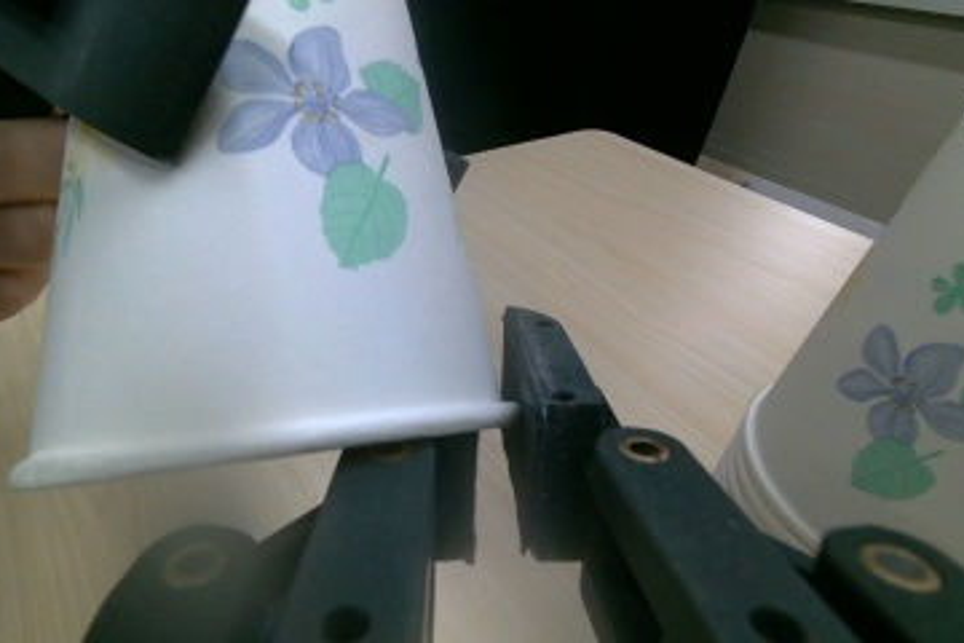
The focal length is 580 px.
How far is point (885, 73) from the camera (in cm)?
151.8
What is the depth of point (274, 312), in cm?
7.0
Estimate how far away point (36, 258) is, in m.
0.141
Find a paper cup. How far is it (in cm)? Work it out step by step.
Position in the image: (266, 330)
Endpoints: (214, 82), (263, 456)
Size in the image = sqrt((263 - 214)^2 + (456 - 82)^2) = 377 px
Physical size: about 4.7 cm
Distance = focal length * physical size / size in the image = 580 * 4.7 / 377 = 7.2 cm
